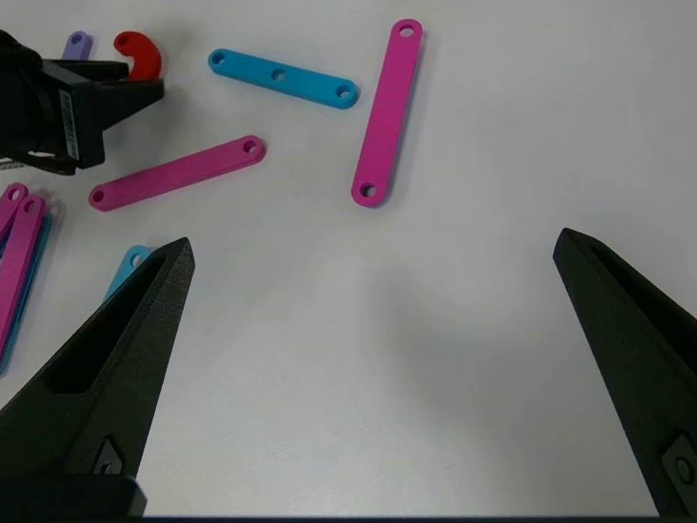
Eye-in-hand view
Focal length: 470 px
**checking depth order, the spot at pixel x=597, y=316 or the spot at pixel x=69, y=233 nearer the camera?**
the spot at pixel x=597, y=316

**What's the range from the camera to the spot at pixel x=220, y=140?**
32.2 cm

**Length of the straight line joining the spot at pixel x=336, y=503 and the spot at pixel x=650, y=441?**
18.5 cm

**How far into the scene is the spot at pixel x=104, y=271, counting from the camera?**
30.8 cm

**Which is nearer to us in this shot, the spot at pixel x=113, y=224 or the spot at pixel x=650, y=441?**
the spot at pixel x=650, y=441

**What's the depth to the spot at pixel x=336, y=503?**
23.5 cm

